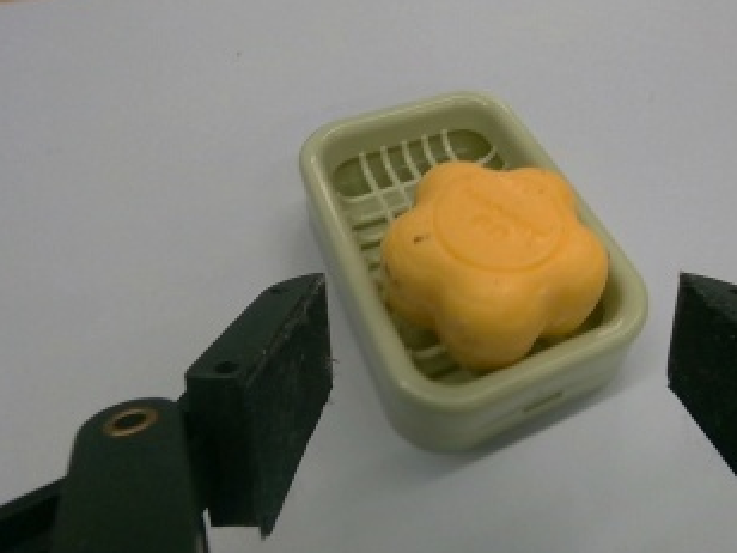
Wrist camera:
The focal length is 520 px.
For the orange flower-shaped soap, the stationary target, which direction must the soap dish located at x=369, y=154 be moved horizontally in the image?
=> Right
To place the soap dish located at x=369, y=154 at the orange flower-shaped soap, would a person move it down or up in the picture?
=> Down
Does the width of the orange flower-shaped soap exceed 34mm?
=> Yes
